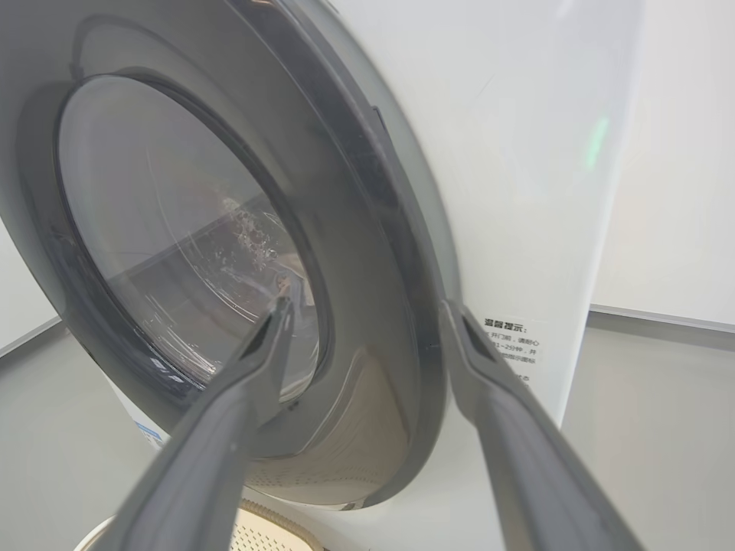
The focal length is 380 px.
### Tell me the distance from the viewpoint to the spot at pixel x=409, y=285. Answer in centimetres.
roughly 13.2 centimetres

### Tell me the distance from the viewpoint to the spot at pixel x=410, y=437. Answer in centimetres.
roughly 17.8 centimetres

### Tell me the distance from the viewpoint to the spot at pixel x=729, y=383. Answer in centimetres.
roughly 65.6 centimetres

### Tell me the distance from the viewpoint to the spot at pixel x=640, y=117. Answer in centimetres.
roughly 56.3 centimetres

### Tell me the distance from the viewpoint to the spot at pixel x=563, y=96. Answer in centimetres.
roughly 12.4 centimetres

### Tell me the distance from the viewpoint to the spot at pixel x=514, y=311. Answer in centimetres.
roughly 17.0 centimetres

